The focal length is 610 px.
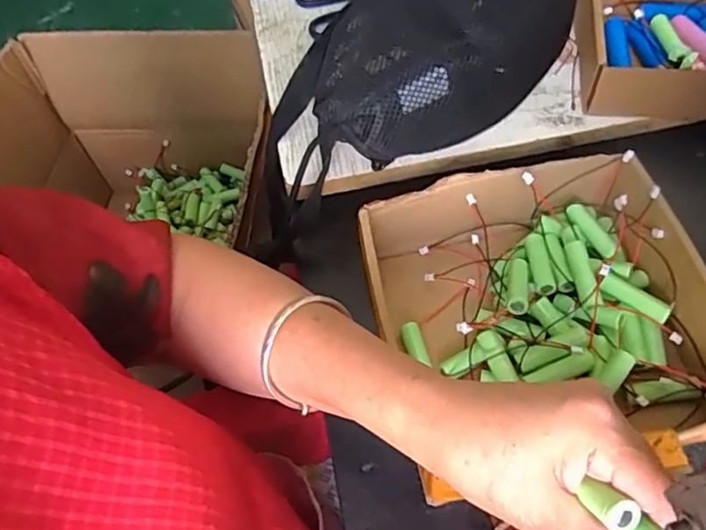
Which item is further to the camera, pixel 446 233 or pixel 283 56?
pixel 283 56

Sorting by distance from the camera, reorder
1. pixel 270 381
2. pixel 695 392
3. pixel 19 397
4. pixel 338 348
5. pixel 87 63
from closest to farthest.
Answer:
pixel 19 397 → pixel 338 348 → pixel 270 381 → pixel 695 392 → pixel 87 63

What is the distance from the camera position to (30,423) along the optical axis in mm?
211

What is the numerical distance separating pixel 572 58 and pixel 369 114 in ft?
0.756

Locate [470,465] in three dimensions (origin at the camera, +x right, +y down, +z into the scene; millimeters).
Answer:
(48, 82, 247)

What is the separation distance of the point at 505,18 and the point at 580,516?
36.9 cm

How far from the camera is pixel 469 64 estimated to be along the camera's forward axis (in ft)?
1.484

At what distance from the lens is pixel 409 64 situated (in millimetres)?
456

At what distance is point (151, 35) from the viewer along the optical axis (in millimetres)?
697

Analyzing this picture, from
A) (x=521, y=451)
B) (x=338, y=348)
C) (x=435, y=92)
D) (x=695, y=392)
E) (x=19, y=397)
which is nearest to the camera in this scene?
(x=19, y=397)

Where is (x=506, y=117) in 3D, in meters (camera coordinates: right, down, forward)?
(0.129, -0.123, 0.512)

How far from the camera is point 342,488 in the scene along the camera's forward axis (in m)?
0.392

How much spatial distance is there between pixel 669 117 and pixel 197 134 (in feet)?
1.836

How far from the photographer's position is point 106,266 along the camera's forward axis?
1.030ft

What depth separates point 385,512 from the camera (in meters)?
0.380

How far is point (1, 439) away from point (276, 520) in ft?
0.641

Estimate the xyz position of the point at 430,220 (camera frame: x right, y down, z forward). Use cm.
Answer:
(5.9, -3.4, 46.3)

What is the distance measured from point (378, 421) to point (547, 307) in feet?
0.639

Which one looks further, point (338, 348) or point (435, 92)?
point (435, 92)

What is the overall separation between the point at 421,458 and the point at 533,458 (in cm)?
4.9

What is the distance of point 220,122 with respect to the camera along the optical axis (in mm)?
793

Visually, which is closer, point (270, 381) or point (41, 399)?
point (41, 399)

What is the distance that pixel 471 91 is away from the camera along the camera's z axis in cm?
47.0
